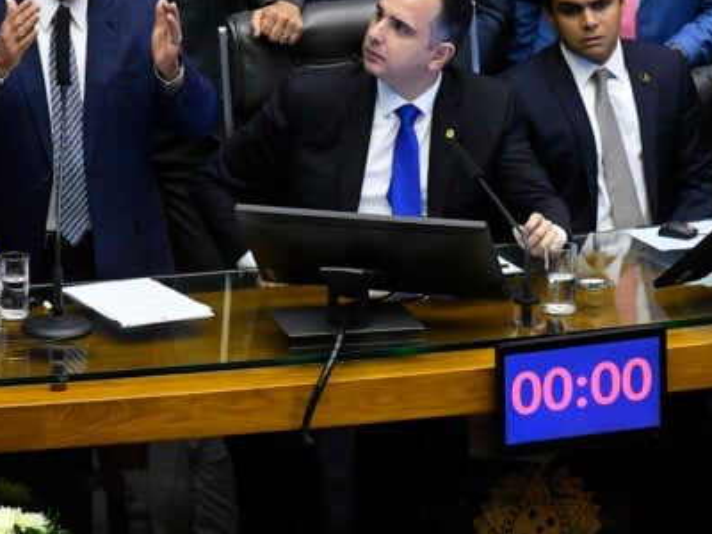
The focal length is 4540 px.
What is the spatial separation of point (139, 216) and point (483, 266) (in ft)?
6.99

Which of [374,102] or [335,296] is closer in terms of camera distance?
[335,296]

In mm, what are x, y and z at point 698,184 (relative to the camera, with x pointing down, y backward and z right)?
(-194, -10644, 801)

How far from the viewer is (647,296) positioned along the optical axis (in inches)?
335

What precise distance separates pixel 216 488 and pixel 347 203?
1911mm

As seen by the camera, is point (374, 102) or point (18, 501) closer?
point (18, 501)

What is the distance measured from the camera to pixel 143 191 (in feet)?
32.3

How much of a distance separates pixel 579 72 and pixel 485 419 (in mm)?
2666

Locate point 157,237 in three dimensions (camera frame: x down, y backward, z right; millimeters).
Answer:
(-64, -9883, -432)

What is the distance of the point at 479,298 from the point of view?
8.04m

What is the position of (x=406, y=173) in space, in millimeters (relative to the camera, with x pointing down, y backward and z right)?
(-199, -9677, 108)

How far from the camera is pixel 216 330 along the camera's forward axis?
8.10m

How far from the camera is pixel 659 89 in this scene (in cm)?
1060

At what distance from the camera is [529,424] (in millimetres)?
7907

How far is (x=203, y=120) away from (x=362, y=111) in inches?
14.1

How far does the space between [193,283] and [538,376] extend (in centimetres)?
103

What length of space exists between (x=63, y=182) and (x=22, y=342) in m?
1.79

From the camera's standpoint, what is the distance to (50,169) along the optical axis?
973cm

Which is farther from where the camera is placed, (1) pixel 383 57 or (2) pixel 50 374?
(1) pixel 383 57

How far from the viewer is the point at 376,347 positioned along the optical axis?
7.86 metres

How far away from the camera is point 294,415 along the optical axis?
302 inches
